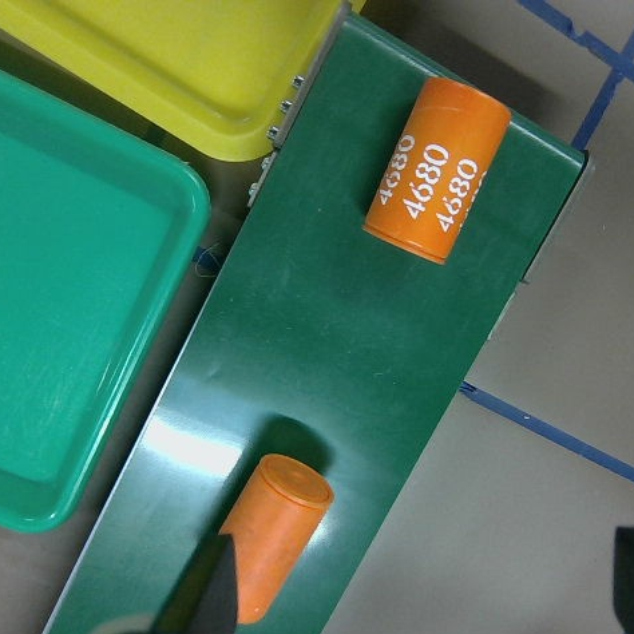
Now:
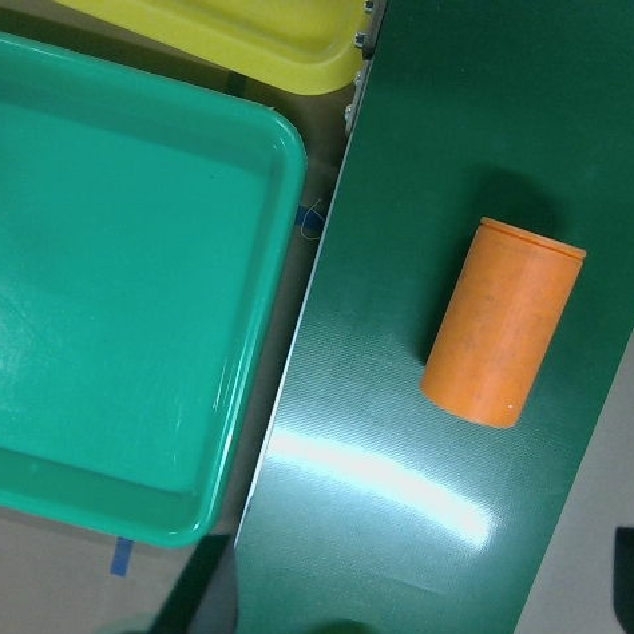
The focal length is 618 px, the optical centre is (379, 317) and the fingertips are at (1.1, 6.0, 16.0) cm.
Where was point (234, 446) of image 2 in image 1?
[102, 446]
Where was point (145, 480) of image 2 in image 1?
[8, 467]
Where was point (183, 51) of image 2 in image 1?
[113, 100]
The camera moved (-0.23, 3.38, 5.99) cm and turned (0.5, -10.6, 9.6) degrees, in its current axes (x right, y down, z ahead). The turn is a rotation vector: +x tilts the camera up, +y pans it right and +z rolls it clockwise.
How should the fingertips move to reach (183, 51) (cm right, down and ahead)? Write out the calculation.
Match in image 1: (113, 100)
Lens distortion: small
With the camera's turn undone = (113, 100) rotated by (-0.5, 10.6, -9.6) degrees = (211, 155)
Parallax in y = 155 - 51 = 104 px
Pixels from centre = 155 - 317 = -162 px
Depth = (focal length × move down - pixels from centre × move ahead) / parallax = (618 × 3.38 - (-162) × 5.99) / 104 = (2088.84 - (-970.38)) / 104 = 3059.22 / 104 = 29.4 cm
Right of the camera = (x - centre x) × depth / focal length = (183 - 379) × 29.4 / 618 = -9.3 cm
Down from the camera = (y - centre y) × depth / focal length = (51 - 317) × 29.4 / 618 = -12.7 cm
From the fingertips = (right, down, depth) - fingertips = (-9.3, -12.7, 29.4) - (1.1, 6.0, 16.0) = (-10.4, -18.7, 13.4) cm
Would the fingertips close on that exact spot? no
